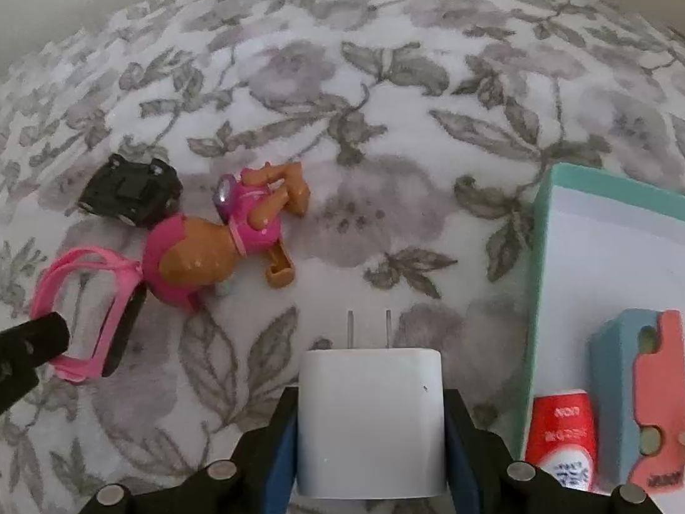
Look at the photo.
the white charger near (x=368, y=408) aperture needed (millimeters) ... 38
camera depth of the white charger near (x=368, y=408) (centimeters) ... 10
